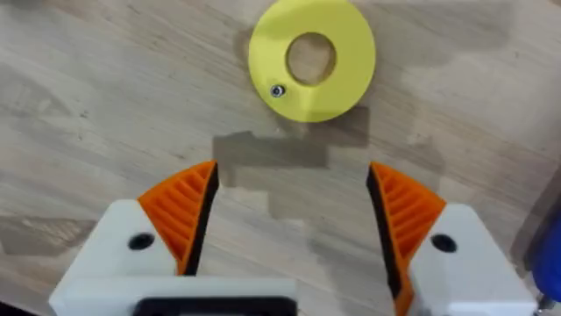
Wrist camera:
Checking: how far is the yellow disc at (311, 56) from my camera right now?
24.1 cm
Checking: how far is the screw at (278, 90) from my camera right now?
23.7 cm
Please tell me the depth of the point at (249, 15) as seen from the camera.
23.7 cm
The point at (533, 100) is less than 10 cm from camera, true? True or false?
false
Tell which is farther away: the point at (28, 192) or the point at (466, 86).
the point at (28, 192)
Which sits in front relative to the camera, the point at (329, 294) or the point at (480, 138)?
the point at (480, 138)
Looking at this photo, what's the depth of the point at (493, 212)?
27.6 cm
Distance between the point at (493, 212) and the yellow disc at (311, 56) please
20.5 cm
